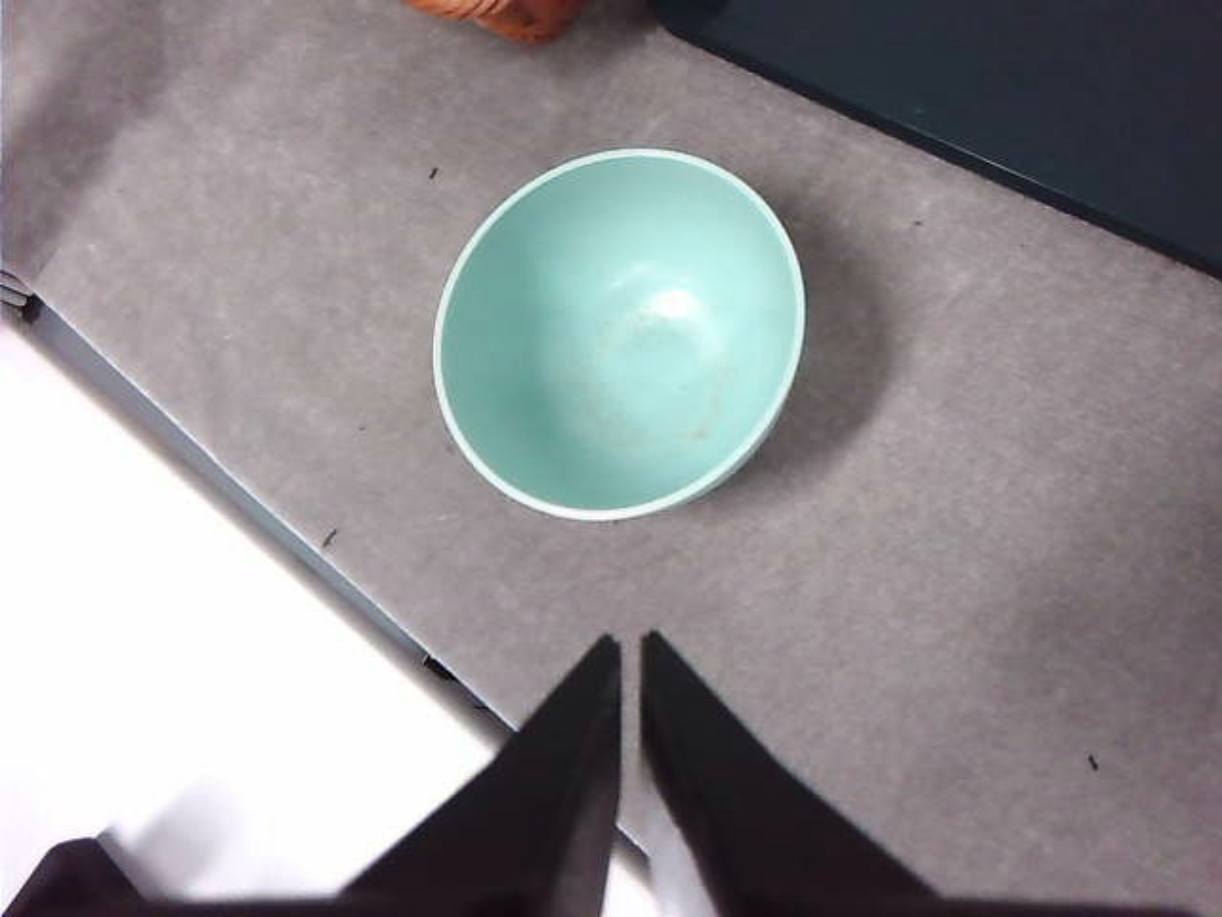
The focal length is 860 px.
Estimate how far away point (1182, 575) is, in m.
0.25
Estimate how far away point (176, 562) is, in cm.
35.9
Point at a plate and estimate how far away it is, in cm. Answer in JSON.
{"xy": [1032, 96], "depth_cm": 29.4}
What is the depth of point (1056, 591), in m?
0.26
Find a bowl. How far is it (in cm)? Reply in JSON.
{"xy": [621, 335], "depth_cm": 31.9}
